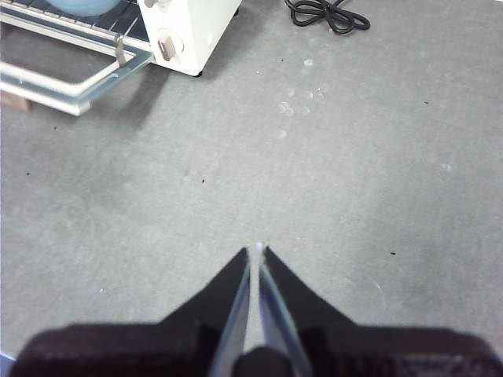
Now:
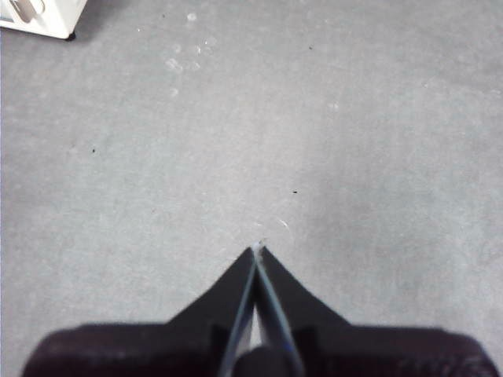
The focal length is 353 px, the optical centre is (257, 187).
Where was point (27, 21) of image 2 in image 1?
[167, 59]
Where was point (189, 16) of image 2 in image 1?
[305, 61]
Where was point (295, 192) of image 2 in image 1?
[393, 253]
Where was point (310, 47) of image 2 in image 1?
[427, 101]
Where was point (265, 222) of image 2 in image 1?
[357, 280]
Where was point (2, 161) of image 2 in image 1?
[126, 179]
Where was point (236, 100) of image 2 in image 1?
[342, 149]
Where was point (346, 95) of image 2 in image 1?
[461, 156]
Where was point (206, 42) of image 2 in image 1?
[319, 88]
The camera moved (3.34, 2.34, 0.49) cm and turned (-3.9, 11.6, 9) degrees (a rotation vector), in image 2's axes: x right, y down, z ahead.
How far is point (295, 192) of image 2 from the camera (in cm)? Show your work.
Same point in image 1: (393, 253)
Lens distortion: small
With the camera's turn undone = (393, 253) rotated by (3.9, -11.6, -9) degrees = (321, 210)
Disparity in x = 321 - 295 = 26 px
Pixels from centre = 321 - 257 = 64 px
Depth = (focal length * move right - pixels from centre * move ahead) / disparity = (353 * 3.34 - 64 * 0.49) / 26 = (1179.02 - 31.36) / 26 = 1147.66 / 26 = 44.1 cm
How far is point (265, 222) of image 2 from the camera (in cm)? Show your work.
Same point in image 1: (357, 280)
Lens distortion: small
With the camera's turn undone = (357, 280) rotated by (3.9, -11.6, -9) degrees = (293, 241)
Disparity in x = 293 - 265 = 28 px
Pixels from centre = 293 - 257 = 36 px
Depth = (focal length * move right - pixels from centre * move ahead) / disparity = (353 * 3.34 - 36 * 0.49) / 28 = (1179.02 - 17.64) / 28 = 1161.38 / 28 = 41.5 cm
